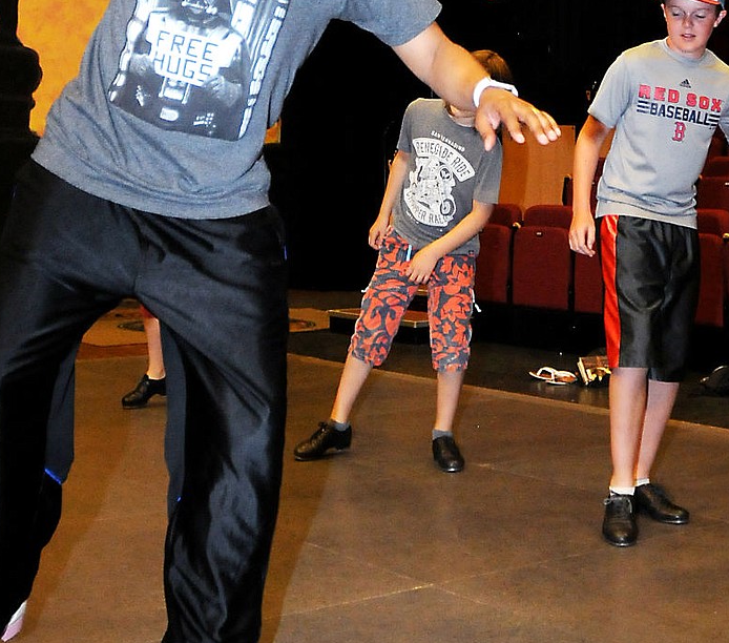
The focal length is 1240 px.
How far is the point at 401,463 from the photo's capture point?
4769 mm

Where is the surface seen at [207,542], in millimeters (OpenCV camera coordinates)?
(-275, 386, 2189)

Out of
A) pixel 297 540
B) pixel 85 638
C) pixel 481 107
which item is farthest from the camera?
pixel 297 540

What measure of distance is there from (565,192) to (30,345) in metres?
7.77

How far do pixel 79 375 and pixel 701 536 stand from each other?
3.86 meters

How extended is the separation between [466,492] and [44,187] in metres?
2.50

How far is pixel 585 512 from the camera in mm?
4093

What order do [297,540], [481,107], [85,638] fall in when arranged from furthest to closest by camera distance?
[297,540]
[85,638]
[481,107]

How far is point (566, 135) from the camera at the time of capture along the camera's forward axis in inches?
449

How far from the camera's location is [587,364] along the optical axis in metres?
6.77

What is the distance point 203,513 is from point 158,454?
2.68 meters

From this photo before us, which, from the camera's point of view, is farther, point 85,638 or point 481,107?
point 85,638

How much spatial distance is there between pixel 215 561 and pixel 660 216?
7.03 feet

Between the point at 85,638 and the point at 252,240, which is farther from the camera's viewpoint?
the point at 85,638

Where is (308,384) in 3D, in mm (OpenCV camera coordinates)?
(-306, 338, 6749)

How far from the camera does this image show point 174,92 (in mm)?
2100

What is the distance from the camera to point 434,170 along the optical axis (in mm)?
4553

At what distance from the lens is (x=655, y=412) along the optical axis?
3.94m

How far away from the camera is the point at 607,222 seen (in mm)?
3887

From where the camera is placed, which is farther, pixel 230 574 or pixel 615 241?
pixel 615 241

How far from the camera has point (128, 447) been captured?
16.2 ft

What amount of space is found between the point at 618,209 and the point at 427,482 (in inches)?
49.1

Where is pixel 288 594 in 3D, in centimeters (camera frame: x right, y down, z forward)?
(-19, 69, 319)
